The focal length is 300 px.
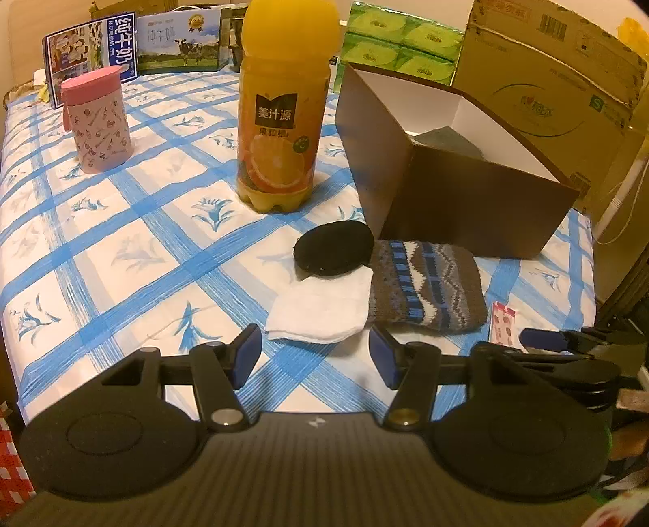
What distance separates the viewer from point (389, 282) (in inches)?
9.48

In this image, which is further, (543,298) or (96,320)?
(543,298)

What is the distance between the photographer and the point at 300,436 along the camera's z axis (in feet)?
0.17

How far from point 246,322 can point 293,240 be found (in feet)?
0.33

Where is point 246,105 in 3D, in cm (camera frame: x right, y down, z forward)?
(-6.4, -13.7, 24.5)

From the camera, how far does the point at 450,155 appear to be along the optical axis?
0.710 feet

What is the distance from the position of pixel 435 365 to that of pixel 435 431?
34 mm

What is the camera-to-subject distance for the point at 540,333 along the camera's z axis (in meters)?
0.22

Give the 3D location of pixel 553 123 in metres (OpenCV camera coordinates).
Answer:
(0.479, -0.271, 0.428)

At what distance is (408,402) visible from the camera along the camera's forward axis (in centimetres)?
6.4

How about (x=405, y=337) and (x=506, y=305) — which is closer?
(x=405, y=337)

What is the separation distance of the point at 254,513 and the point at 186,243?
264 mm

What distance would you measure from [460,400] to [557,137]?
1.895 feet

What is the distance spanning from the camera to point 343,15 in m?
1.05

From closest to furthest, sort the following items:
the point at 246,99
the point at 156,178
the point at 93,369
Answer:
the point at 93,369
the point at 246,99
the point at 156,178

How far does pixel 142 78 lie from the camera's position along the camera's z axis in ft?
2.18

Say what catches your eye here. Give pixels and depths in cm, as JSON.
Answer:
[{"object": "orange juice bottle", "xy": [283, 117], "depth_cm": 24.4}, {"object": "white folded cloth", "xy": [324, 308], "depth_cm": 21.3}, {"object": "open brown box", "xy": [458, 190], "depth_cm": 24.3}, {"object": "blue-checked cloth", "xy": [134, 227], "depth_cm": 27.0}, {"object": "big cardboard box", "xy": [547, 93], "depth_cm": 40.2}]

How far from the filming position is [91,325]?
189mm
